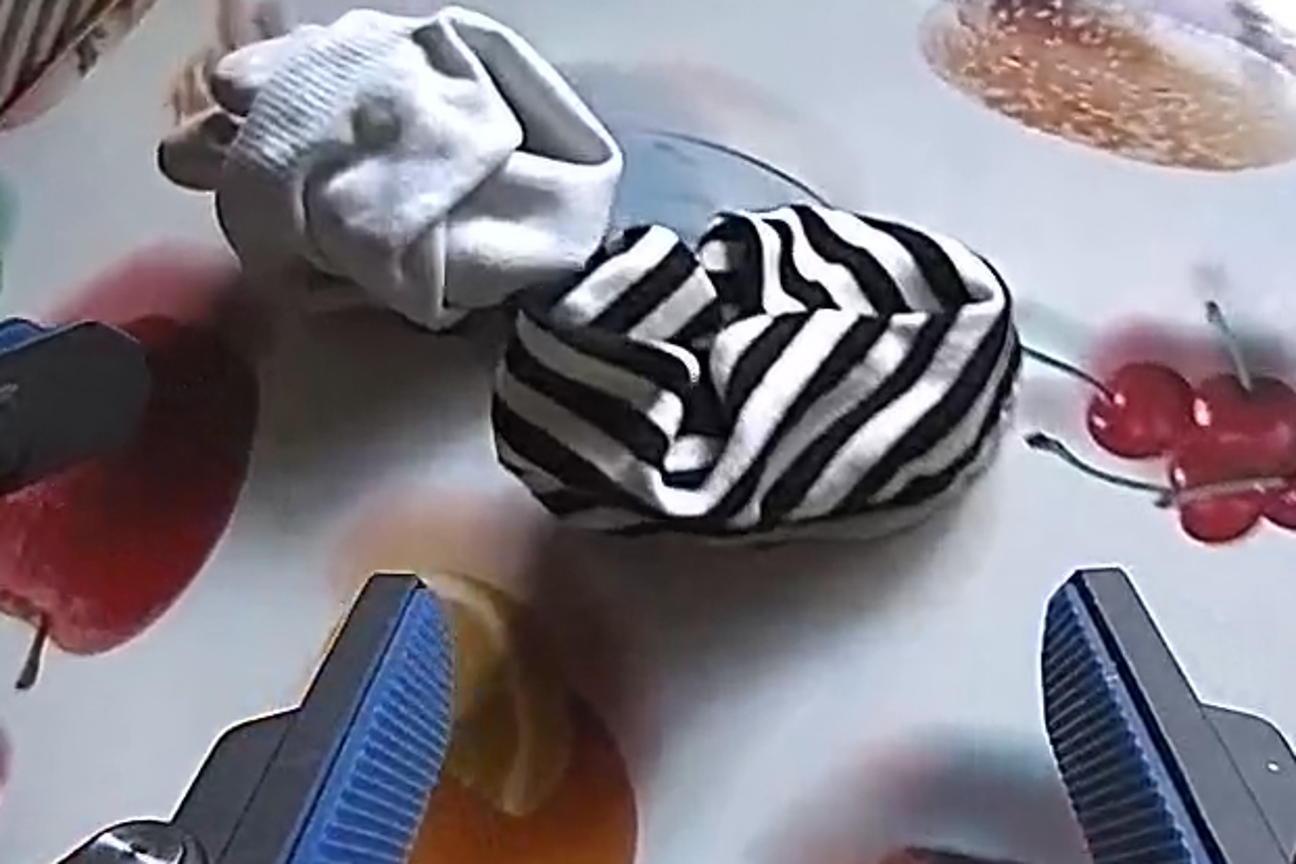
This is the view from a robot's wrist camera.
Figure out the length of the bundled black-and-white striped cloth. (in cm) Answer in JSON.
Answer: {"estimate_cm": 8}
